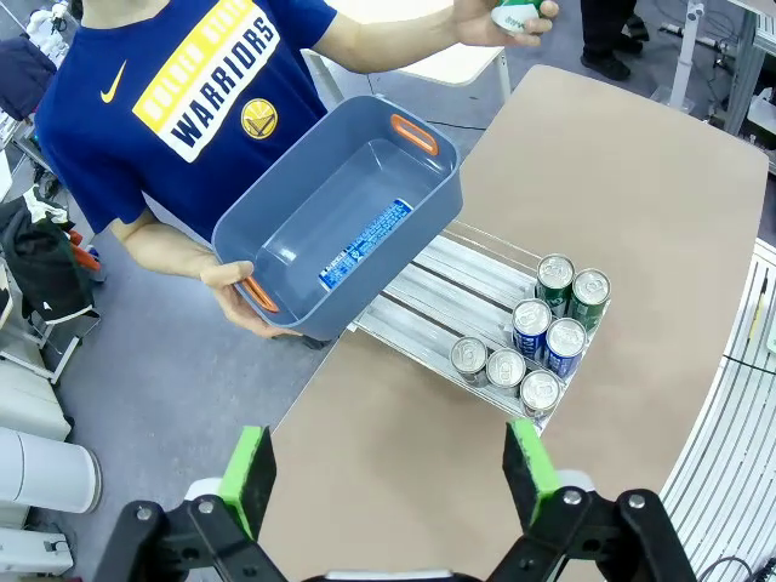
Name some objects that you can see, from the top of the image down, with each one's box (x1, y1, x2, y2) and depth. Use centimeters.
1. black shoe: [626, 15, 650, 42]; 192.3 cm
2. black shoe: [614, 33, 643, 55]; 193.2 cm
3. black shoe: [581, 53, 630, 81]; 184.4 cm
4. white slatted rack: [662, 240, 776, 582]; 57.1 cm
5. blue can: [513, 298, 552, 361]; 54.4 cm
6. blue can: [547, 318, 587, 378]; 52.0 cm
7. silver can: [450, 337, 487, 387]; 56.8 cm
8. silver can: [486, 348, 526, 395]; 54.5 cm
9. silver can: [520, 370, 560, 418]; 52.1 cm
10. white cylindrical container: [0, 428, 102, 513]; 150.5 cm

